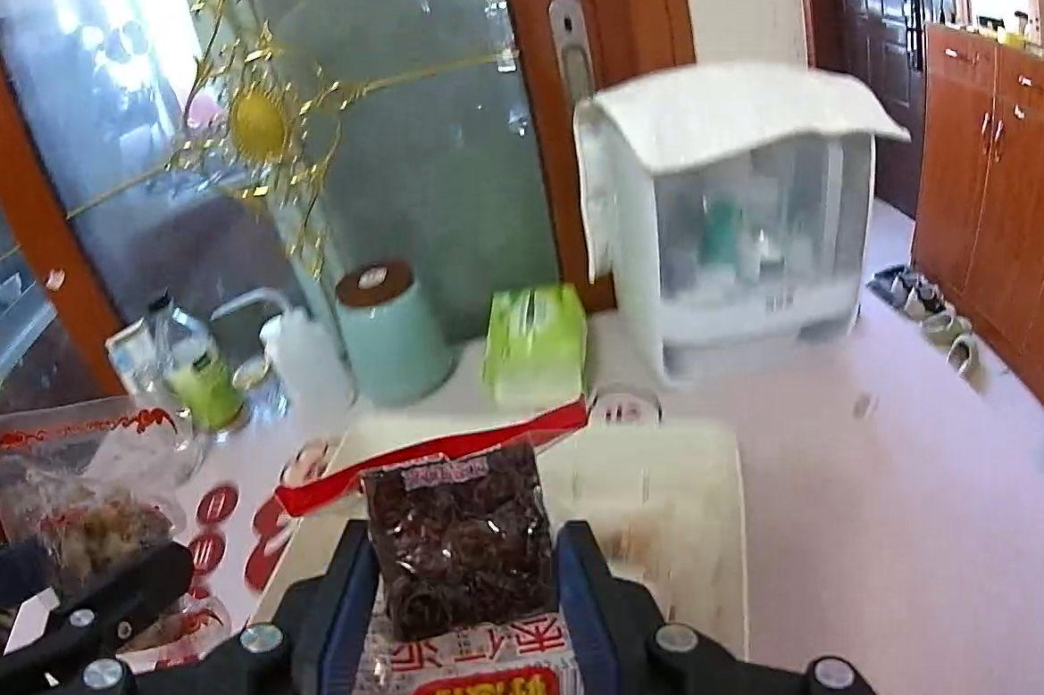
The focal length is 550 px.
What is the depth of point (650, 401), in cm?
53.2
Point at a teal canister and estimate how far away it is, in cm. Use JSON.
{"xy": [397, 351], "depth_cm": 58.2}
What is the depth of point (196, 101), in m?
0.49
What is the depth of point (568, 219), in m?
0.61
